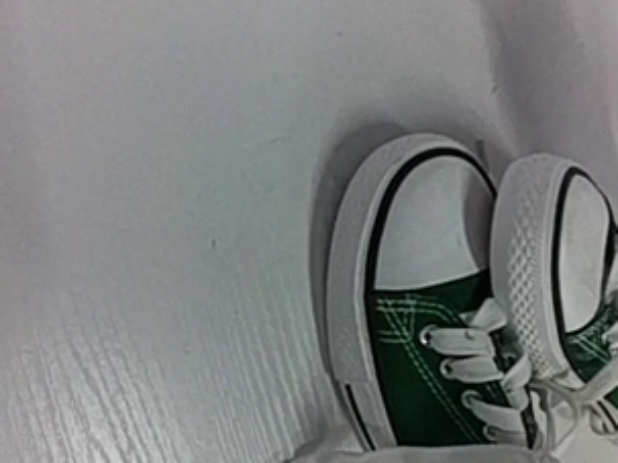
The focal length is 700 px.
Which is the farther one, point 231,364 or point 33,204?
point 231,364

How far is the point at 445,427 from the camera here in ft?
0.876

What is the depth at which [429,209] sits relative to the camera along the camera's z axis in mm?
268

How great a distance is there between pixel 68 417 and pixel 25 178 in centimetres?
8.2

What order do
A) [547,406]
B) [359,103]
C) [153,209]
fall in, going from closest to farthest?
[153,209], [547,406], [359,103]

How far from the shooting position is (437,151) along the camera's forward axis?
27.7cm

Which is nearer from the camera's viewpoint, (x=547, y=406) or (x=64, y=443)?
(x=64, y=443)

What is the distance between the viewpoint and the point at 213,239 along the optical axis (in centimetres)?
25.8

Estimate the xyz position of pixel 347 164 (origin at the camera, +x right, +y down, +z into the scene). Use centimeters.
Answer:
(1.6, -2.8, 29.1)

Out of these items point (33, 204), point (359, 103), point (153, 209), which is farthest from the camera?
point (359, 103)

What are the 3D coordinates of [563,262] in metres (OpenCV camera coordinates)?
(0.101, 0.012, 0.262)

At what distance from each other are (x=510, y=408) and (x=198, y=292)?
13.0cm

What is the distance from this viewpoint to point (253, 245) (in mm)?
267

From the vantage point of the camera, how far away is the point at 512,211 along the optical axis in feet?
0.866

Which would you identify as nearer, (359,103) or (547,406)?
(547,406)

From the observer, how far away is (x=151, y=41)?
0.245 m

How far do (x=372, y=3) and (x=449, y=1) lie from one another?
4.9 cm

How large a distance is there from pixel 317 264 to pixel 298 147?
0.156ft

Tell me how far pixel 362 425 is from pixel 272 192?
0.102 meters

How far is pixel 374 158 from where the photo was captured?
28.2 cm

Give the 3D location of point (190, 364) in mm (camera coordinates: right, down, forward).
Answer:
(-44, 49, 251)

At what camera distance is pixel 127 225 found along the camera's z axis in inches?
9.47

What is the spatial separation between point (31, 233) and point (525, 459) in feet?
0.655
